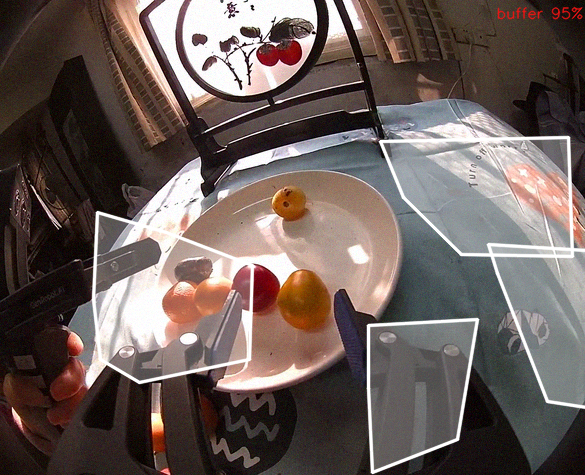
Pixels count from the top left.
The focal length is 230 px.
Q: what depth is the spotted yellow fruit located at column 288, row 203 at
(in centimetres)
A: 24.5 centimeters.
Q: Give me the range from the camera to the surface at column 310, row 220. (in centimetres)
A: 24.8 centimeters.
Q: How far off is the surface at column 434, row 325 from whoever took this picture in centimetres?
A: 12.7 centimeters.
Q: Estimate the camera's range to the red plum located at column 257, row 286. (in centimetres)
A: 16.4 centimeters.
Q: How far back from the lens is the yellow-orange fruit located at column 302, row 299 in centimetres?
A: 13.4 centimeters.
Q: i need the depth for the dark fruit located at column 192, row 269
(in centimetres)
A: 20.6 centimeters.
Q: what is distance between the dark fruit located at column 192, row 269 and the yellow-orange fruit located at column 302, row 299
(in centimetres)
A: 12.5 centimeters.
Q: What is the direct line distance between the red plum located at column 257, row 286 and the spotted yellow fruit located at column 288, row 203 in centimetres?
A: 11.2 centimeters.
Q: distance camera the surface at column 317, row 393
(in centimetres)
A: 12.5 centimeters.
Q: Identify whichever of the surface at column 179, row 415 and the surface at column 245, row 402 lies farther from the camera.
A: The surface at column 245, row 402.
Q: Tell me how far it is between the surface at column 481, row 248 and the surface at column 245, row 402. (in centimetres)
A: 22.6 centimeters.
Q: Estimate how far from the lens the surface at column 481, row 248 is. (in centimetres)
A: 13.8 centimeters.
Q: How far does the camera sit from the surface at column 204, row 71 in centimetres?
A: 33.0 centimeters.
